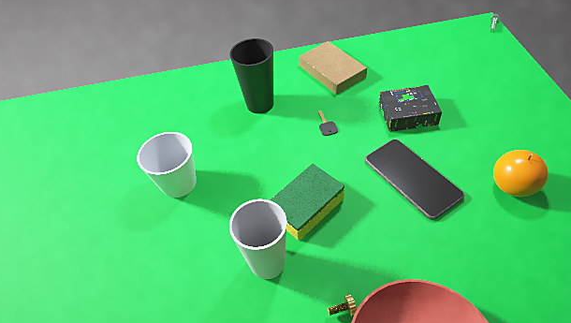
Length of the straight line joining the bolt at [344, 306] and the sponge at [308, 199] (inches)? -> 5.9 in.
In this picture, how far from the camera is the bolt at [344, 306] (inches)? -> 19.8 in.
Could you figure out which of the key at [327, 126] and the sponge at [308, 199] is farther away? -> The key.
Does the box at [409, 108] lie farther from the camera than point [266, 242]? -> Yes.
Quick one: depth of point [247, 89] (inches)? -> 27.5 in.
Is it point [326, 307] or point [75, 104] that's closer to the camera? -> Point [326, 307].
